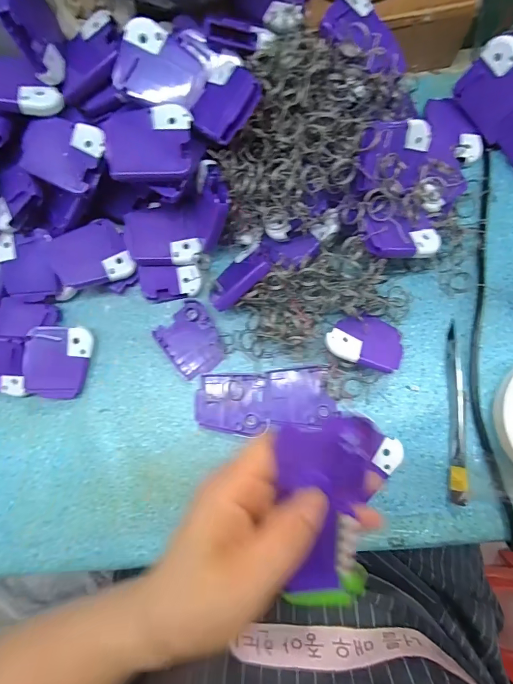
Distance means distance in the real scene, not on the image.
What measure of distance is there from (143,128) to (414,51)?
0.266 meters

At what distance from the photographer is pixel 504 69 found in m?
0.309

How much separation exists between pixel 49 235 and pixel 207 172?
14.8cm

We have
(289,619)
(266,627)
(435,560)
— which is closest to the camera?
(289,619)

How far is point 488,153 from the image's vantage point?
346 millimetres

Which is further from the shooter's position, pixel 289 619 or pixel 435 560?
pixel 435 560

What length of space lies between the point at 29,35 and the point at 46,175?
8.7cm

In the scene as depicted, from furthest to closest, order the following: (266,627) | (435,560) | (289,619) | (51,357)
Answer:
1. (435,560)
2. (51,357)
3. (266,627)
4. (289,619)

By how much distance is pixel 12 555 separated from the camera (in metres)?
0.319

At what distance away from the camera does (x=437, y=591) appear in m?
0.397

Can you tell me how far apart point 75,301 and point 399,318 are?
0.963ft

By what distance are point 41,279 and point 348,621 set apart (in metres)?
0.370

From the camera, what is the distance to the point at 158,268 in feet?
1.081

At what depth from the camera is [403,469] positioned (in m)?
0.307

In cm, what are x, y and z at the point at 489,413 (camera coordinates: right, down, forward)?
(18.6, 5.7, 30.3)

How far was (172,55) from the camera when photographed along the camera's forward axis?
27.6 cm

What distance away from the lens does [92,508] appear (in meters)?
0.319

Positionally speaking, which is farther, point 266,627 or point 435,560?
point 435,560

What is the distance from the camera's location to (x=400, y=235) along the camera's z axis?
11.24 inches

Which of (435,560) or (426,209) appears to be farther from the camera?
(435,560)

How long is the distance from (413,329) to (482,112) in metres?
0.201

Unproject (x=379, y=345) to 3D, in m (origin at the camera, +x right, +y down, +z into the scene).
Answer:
(0.098, 0.003, 0.303)

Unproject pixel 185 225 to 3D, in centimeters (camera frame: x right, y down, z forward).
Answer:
(-6.2, -10.2, 33.2)
